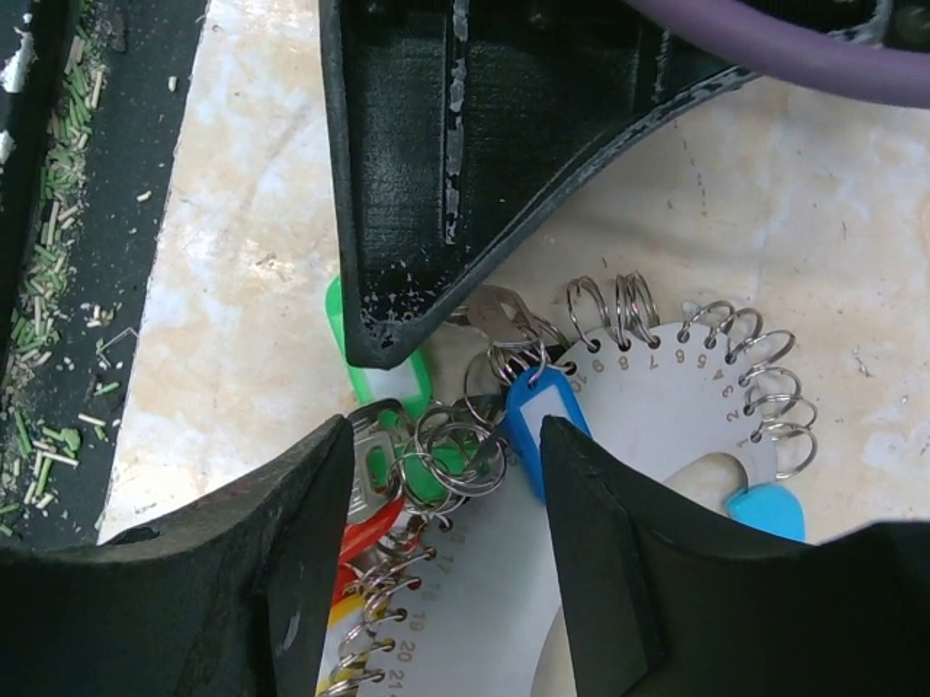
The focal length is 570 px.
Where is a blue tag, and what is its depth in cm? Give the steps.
Position in the image: (770, 508)
Edge pixels: (734, 496), (803, 519)
Size in the image = sqrt((803 - 734)^2 + (519 - 496)^2) = 73 px
Actual size ≈ 2.5 cm
Depth = focal length * actual size / size in the image = 570 * 2.5 / 73 = 19.5 cm
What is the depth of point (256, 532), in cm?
7.9
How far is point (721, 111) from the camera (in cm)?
18.2
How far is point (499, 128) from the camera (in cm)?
11.1
